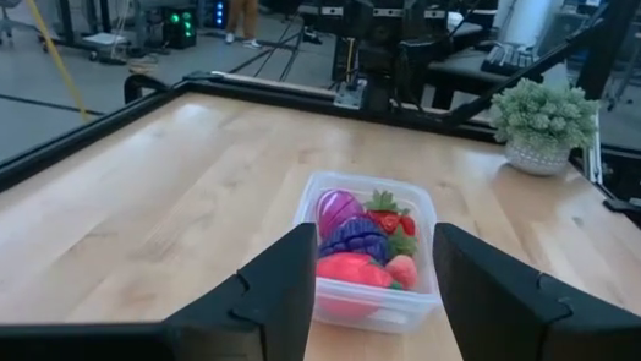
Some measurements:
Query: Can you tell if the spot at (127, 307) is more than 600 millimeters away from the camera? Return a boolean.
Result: false
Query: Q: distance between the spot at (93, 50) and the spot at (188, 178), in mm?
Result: 3865 millimeters
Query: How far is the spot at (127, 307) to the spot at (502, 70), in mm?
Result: 1023 millimeters
